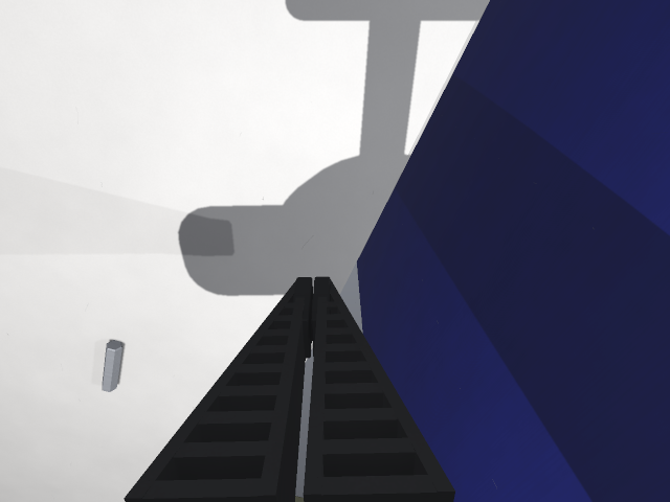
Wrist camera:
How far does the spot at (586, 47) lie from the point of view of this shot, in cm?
43.1 cm.

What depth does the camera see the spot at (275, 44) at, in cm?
Looks like 15.9 cm.

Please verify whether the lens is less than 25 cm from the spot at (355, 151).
Yes

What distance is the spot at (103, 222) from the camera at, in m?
Somewhere near 0.201 m.

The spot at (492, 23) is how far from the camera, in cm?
72.9 cm or so.

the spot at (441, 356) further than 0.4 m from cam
Yes

